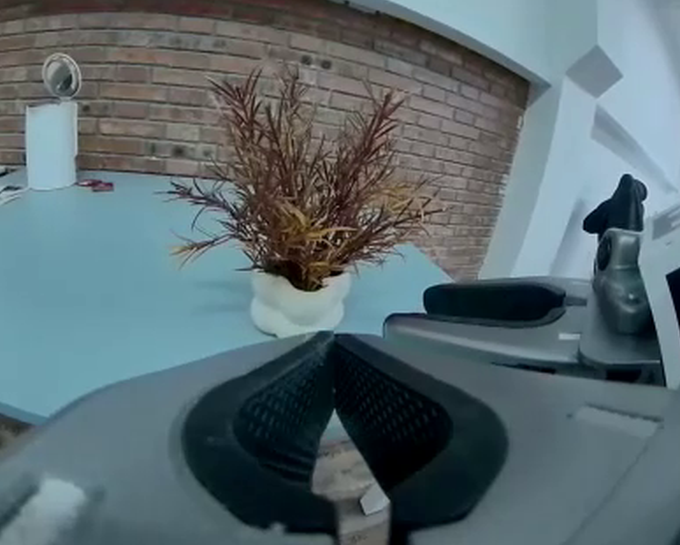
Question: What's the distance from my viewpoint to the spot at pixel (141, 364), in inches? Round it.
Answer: 9in

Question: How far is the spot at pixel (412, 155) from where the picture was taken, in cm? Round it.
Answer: 95cm

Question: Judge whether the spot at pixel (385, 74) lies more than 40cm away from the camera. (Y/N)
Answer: Y

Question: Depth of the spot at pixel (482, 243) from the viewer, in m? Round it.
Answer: 1.34m

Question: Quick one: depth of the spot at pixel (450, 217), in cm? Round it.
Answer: 117cm

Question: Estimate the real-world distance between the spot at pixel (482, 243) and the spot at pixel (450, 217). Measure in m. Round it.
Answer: 0.32m

